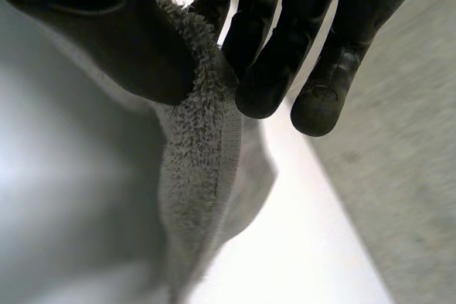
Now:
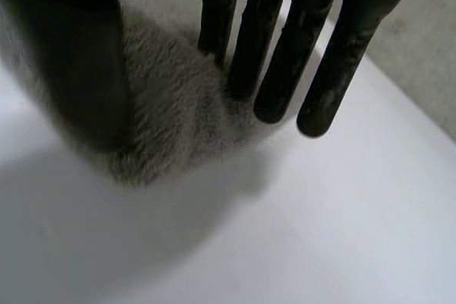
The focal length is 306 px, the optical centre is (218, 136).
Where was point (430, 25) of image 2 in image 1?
[376, 165]
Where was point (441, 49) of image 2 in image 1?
[381, 187]
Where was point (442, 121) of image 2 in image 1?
[369, 246]
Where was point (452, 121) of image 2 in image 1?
[377, 249]
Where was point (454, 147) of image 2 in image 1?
[372, 272]
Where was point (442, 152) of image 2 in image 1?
[357, 276]
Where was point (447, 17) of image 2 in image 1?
[389, 163]
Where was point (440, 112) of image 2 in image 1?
[369, 238]
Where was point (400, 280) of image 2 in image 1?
out of view
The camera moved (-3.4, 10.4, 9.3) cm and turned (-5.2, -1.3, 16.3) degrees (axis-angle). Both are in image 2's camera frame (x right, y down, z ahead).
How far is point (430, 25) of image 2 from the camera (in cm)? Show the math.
Match in image 1: (376, 165)
Lens distortion: small
With the camera's turn undone = (376, 165) rotated by (5.2, 1.3, -16.3) degrees = (383, 91)
Disparity in y = 91 - 25 = 66 px
Pixels from centre = 91 - 136 = -45 px
Depth = (focal length × move down - pixels from centre × move ahead) / disparity = (306 × 10.4 - (-45) × 9.3) / 66 = (3182.4 - (-418.5)) / 66 = 3600.9 / 66 = 54.6 cm
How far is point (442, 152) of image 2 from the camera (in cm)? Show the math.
Match in image 1: (357, 276)
Lens distortion: small
With the camera's turn undone = (357, 276) rotated by (5.2, 1.3, -16.3) degrees = (390, 201)
Disparity in x = 390 - 442 = -52 px
Pixels from centre = 390 - 218 = 172 px
Depth = (focal length × move right - pixels from centre × move ahead) / disparity = (306 × (-3.4) - 172 × 9.3) / (-52) = (-1040.4 - 1599.6) / (-52) = -2640 / (-52) = 50.8 cm
